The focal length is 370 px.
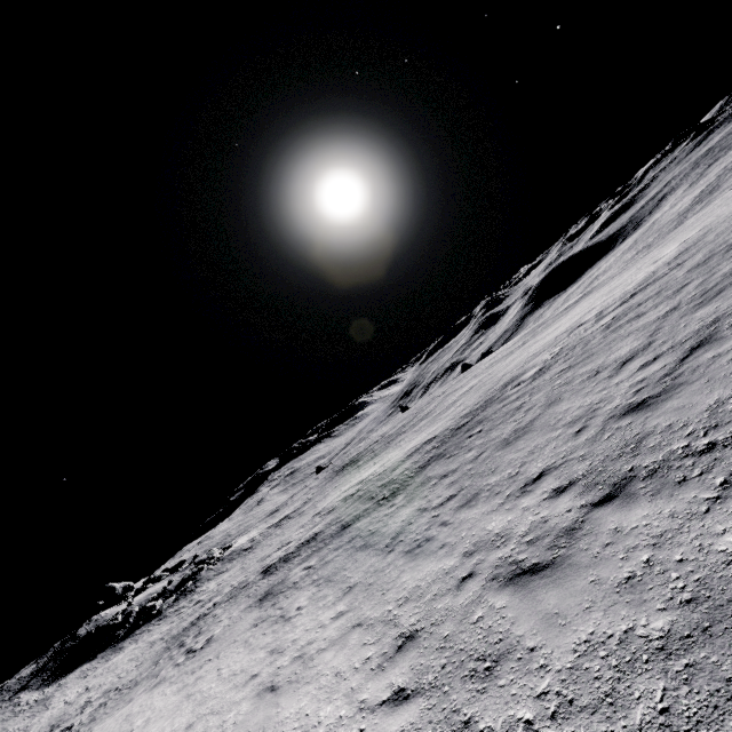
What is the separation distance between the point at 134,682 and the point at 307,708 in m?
18.3

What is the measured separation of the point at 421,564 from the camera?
800 cm

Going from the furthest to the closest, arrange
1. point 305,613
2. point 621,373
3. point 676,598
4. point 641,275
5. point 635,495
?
point 641,275, point 305,613, point 621,373, point 635,495, point 676,598

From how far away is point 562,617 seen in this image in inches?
166

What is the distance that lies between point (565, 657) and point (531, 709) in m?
0.61

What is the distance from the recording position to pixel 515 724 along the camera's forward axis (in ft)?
11.7

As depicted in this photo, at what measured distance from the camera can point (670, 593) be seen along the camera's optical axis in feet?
11.7

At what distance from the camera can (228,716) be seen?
7.30 metres

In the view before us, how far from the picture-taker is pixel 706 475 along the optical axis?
4.52 m

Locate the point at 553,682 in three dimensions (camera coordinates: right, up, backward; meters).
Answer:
(1.87, -3.15, -3.65)

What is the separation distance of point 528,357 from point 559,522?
1604cm

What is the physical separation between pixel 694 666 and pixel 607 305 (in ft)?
56.1

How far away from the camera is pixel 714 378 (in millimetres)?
6016

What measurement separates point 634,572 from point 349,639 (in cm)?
554

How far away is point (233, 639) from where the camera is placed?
12.0 metres

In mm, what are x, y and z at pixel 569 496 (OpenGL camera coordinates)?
(3467, -2236, -6250)

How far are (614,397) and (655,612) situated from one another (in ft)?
18.5

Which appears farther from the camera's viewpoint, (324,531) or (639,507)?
(324,531)

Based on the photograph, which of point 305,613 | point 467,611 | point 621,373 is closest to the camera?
point 467,611

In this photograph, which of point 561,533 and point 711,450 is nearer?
point 711,450

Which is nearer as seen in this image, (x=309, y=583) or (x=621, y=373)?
(x=621, y=373)

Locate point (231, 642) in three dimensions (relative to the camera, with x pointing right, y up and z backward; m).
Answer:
(-4.40, -9.04, -11.98)

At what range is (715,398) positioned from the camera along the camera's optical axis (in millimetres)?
5574
